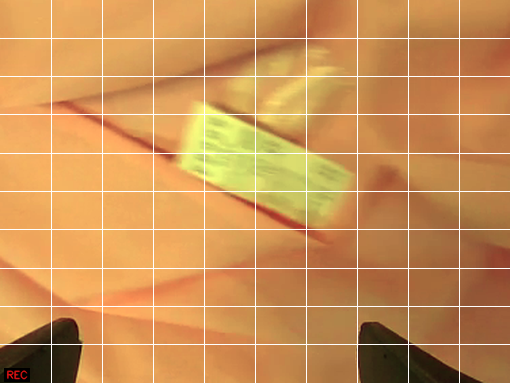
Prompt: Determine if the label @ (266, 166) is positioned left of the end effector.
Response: No.

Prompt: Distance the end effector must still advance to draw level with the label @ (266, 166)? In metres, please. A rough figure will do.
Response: About 0.10 m along the axis.

